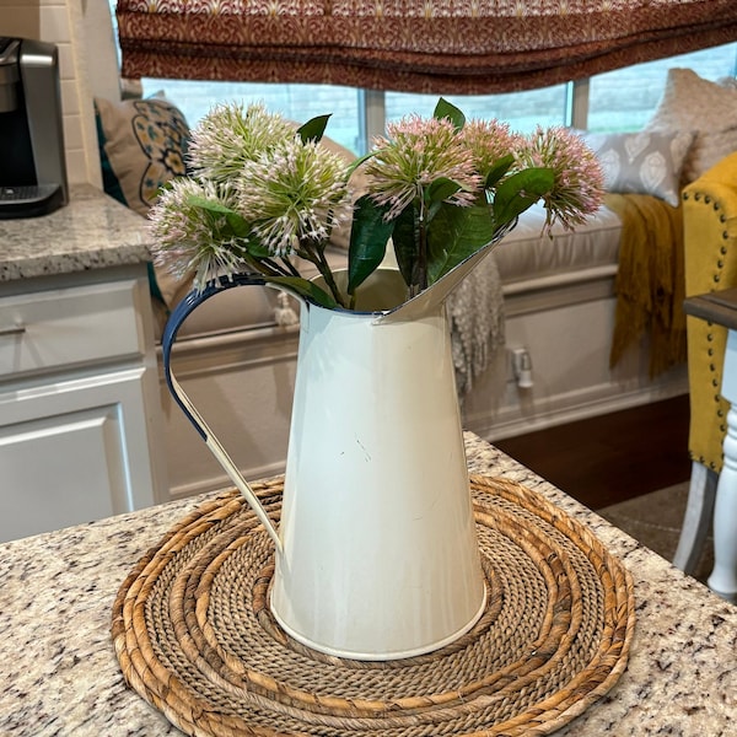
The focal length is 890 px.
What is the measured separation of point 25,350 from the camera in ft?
4.78

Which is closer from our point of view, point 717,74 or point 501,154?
point 501,154

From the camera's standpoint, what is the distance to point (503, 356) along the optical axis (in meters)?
2.68

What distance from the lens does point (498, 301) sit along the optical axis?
2480 millimetres

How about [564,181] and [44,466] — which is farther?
[44,466]

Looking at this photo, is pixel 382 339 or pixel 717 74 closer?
pixel 382 339

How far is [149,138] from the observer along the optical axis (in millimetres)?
2186

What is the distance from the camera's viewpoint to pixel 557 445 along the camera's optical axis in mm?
2750

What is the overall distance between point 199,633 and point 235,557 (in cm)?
10

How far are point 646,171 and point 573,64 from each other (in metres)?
0.51

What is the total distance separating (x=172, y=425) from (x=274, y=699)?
1723 millimetres

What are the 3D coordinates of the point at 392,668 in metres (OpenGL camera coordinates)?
(0.02, -0.20, -0.58)

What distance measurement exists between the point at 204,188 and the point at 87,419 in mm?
1122

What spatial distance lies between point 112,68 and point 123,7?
16 centimetres

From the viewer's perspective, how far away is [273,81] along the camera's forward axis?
2604 mm

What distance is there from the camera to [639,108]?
11.1ft

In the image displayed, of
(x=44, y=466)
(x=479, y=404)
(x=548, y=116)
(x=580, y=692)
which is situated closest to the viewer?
(x=580, y=692)

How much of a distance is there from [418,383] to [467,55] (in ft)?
8.15

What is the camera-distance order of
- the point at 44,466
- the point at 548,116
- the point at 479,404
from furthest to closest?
the point at 548,116 → the point at 479,404 → the point at 44,466

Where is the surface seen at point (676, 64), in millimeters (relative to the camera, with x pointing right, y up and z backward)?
(1156, 1142, -3328)

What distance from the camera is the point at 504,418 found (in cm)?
277

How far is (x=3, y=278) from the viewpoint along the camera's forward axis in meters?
1.38

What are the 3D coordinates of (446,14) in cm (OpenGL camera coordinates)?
(24, 110, -274)
